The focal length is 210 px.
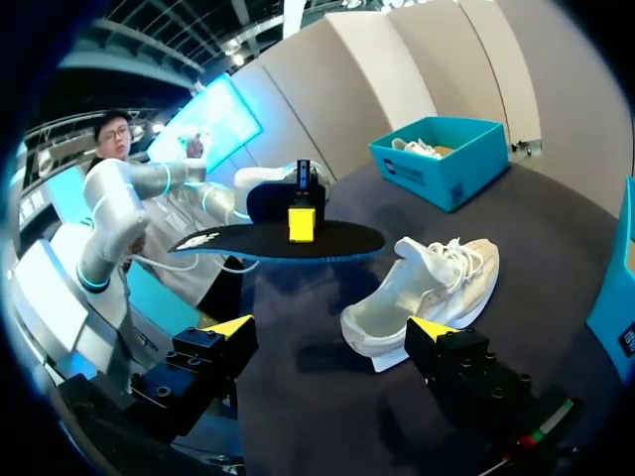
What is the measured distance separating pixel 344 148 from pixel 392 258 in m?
1.592

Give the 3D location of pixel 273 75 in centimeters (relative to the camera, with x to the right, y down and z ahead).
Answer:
(-50.4, -146.8, 133.3)

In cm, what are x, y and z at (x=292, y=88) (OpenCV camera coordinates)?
(-33.5, -133.6, 141.2)

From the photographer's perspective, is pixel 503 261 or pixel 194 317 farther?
pixel 194 317

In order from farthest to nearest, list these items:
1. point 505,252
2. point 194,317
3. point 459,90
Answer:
point 194,317 > point 459,90 > point 505,252

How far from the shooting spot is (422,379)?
23.8 cm

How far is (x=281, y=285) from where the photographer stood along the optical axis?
0.578 m

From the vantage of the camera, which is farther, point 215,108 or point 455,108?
point 455,108

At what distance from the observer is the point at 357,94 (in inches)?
53.62

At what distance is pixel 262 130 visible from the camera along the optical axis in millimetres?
1392

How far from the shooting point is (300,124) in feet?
5.393

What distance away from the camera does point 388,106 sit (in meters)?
1.388

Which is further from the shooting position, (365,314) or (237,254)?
(365,314)

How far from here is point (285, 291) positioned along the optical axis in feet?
1.805

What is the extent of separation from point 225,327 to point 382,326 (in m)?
0.253

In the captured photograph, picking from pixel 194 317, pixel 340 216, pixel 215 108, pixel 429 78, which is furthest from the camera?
pixel 194 317

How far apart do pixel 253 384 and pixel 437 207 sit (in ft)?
2.004

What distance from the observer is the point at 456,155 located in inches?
14.62

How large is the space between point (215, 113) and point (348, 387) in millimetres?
1824

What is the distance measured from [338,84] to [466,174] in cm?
148.0

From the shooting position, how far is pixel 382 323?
0.962ft

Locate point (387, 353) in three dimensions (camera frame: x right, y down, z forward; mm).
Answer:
(80, 155, 262)

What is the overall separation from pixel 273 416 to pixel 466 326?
378 millimetres
